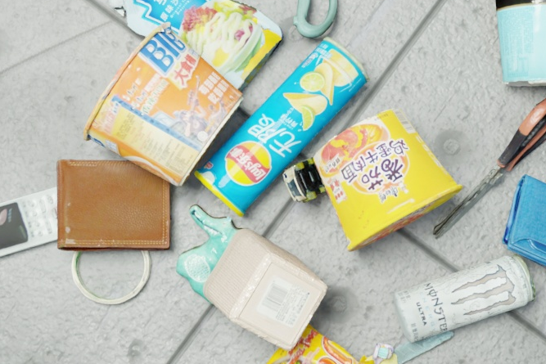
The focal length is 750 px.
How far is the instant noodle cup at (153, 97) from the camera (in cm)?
79.1
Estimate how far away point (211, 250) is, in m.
0.82
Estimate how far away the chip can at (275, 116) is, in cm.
82.7
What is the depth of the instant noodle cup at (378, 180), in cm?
80.1
